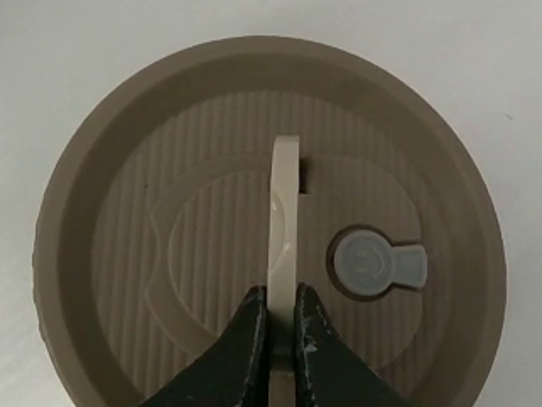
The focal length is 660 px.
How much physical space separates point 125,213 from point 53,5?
157 mm

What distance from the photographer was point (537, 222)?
0.849ft

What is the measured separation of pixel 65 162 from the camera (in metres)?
0.164

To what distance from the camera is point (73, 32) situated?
0.932ft

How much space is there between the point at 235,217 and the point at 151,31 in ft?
0.470

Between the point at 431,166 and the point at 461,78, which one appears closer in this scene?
the point at 431,166

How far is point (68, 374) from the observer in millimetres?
149

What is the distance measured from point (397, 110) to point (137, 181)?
0.070 metres

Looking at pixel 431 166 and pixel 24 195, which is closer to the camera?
pixel 431 166

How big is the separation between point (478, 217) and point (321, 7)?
15.2cm

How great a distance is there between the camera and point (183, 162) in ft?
0.570

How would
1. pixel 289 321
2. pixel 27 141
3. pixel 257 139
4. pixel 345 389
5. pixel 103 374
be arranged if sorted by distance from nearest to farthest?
1. pixel 345 389
2. pixel 289 321
3. pixel 103 374
4. pixel 257 139
5. pixel 27 141

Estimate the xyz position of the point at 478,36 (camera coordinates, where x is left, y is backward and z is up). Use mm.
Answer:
(-89, -280, 72)

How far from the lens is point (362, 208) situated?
16.9 cm

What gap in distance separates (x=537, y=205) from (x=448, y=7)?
94mm

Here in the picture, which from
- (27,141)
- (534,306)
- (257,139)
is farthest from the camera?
(27,141)

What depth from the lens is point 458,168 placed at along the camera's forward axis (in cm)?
16.8

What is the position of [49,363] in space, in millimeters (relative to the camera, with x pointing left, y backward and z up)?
(82, -248, -60)

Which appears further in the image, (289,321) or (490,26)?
(490,26)

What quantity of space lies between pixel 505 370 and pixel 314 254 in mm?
123

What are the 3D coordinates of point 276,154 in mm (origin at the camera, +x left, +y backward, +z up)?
(-1, -147, 11)

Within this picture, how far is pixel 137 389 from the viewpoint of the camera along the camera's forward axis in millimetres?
158

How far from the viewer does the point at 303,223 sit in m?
0.166
